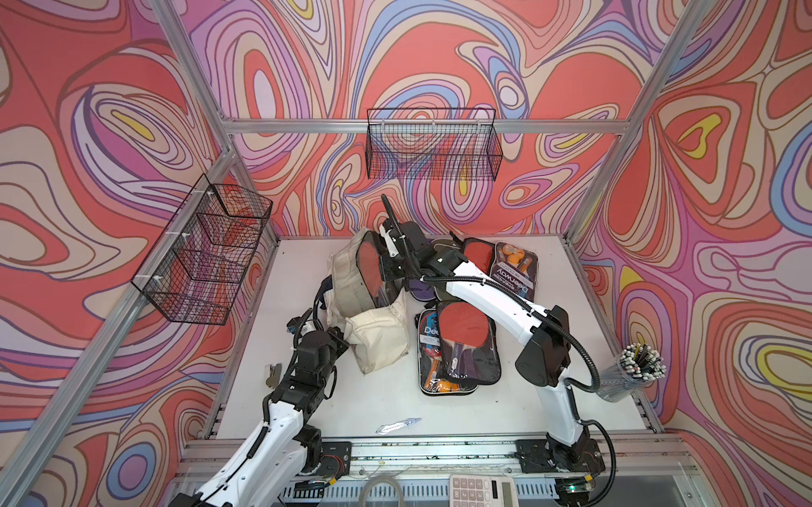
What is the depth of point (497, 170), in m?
0.834
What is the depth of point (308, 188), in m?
1.097
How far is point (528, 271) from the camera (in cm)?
108.9
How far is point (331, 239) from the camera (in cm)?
123.9
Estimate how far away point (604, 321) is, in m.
1.049
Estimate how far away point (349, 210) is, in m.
1.167
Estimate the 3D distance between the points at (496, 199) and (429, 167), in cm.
28.5
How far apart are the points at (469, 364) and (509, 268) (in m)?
0.388
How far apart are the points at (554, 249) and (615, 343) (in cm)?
38.6
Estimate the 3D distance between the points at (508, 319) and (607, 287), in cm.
71.3
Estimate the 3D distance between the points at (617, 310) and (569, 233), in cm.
36.4
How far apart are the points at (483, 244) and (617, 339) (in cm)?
53.3
